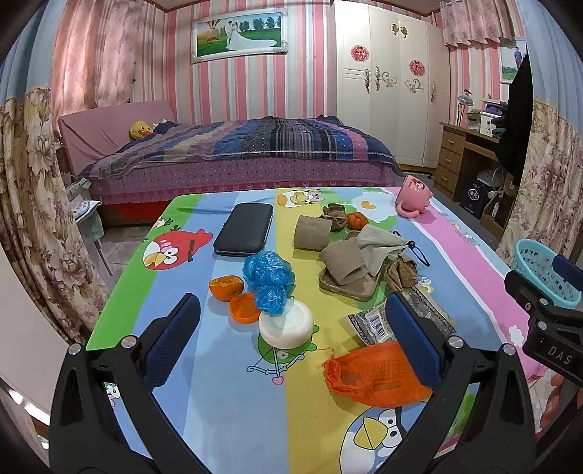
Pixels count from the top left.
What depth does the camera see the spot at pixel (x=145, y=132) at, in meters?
around 1.81 metres
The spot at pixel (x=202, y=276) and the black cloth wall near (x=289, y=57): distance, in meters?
no black cloth wall in view
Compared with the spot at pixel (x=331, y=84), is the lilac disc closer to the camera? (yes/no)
not in frame
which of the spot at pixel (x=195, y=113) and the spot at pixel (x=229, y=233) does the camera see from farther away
the spot at pixel (x=195, y=113)
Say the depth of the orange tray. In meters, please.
can't see any orange tray
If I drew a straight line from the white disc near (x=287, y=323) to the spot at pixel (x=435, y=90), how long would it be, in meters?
around 3.16 metres
